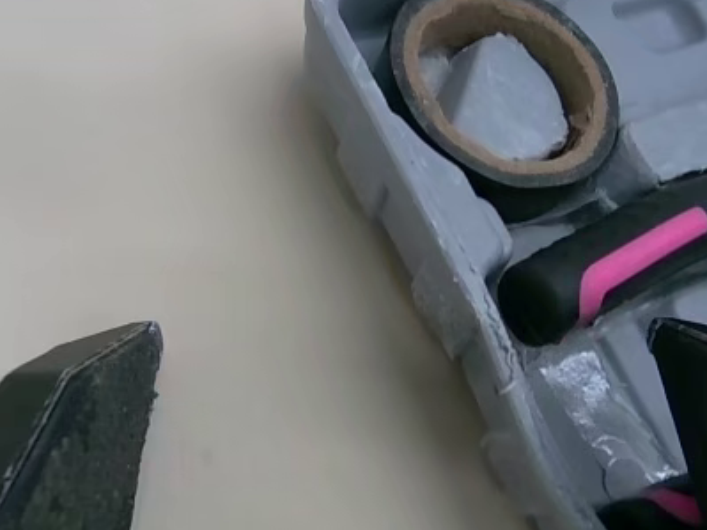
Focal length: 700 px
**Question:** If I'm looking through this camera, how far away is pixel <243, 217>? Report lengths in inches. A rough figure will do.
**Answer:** ~5 inches.

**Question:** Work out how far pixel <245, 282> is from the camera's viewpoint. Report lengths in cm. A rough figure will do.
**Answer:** ~11 centimeters.

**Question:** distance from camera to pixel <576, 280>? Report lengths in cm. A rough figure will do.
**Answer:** ~10 centimeters.

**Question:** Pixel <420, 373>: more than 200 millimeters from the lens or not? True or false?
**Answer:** False.

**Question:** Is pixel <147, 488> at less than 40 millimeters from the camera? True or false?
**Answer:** False.

